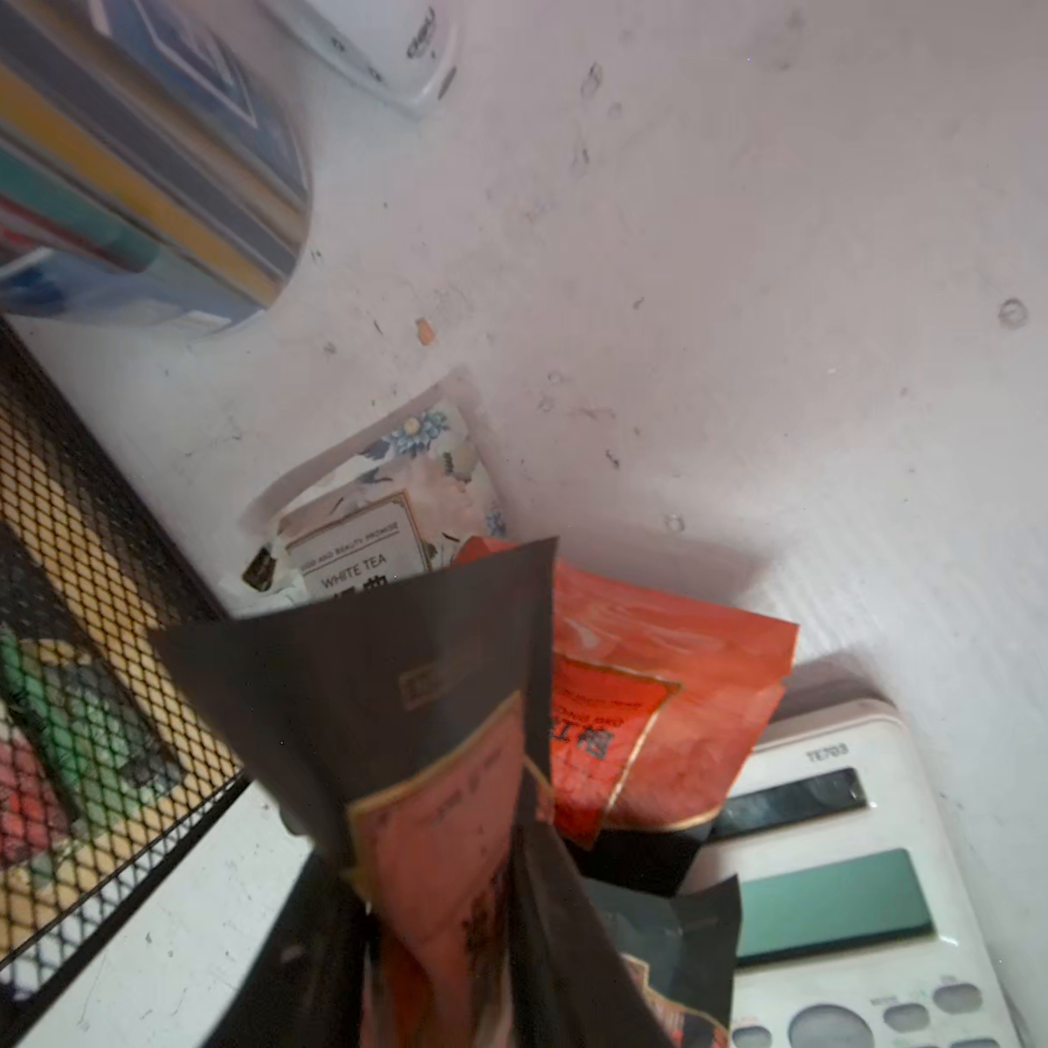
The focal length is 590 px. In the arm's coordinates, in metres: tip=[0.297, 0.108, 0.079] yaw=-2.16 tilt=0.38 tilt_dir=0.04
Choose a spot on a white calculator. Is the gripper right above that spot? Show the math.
White calculator: pixel (844, 863)
Spot straight below the gripper: (512, 681)
Offset right in the image ≈ 0.080 m
Offset up in the image ≈ -0.030 m
Image right, in the arm's axes = (cos(yaw), sin(yaw)) = (cos(-2.16), sin(-2.16)) = (-0.556, -0.831)
Image up, in the arm's axes = (-sin(yaw), cos(yaw)) = (0.831, -0.556)
Move = offset right × image right + offset up × image up = 0.080 × (-0.556, -0.831) + (-0.030) × (0.831, -0.556) = (-0.069, -0.050) m
Target = tip + move = (0.297, 0.108) + (-0.069, -0.050) = (0.228, 0.058) m
Length of the move = √((-0.069)² + (-0.050)²) = 0.085 m
Lined up (within 0.02 m)? 0.085 ≥ 0.02, so no
